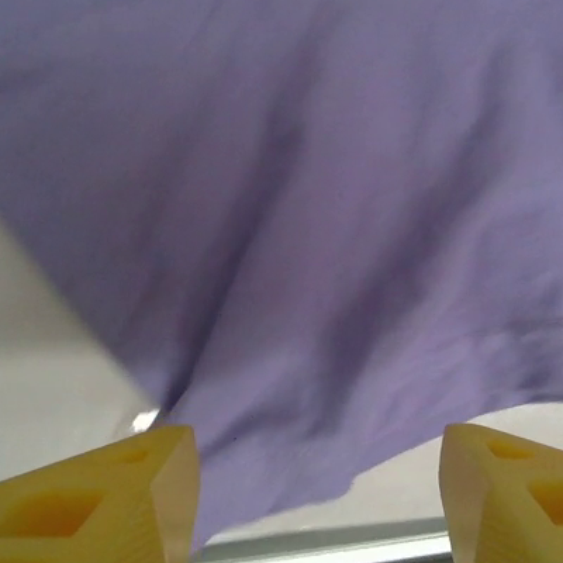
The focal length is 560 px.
For a straight-on approach to the purple cloth at 299,147, shift the end effector 5mm left and 30mm up.
Along where the gripper points, the separation between its tips and the purple cloth at 299,147 is 81mm.
